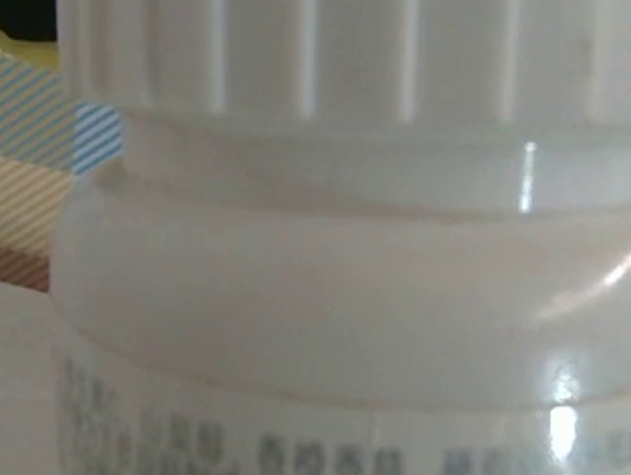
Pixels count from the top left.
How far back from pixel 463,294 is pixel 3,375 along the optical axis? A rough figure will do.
51 centimeters
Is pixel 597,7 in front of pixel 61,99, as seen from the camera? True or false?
true
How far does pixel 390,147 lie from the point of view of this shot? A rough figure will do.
5 centimeters
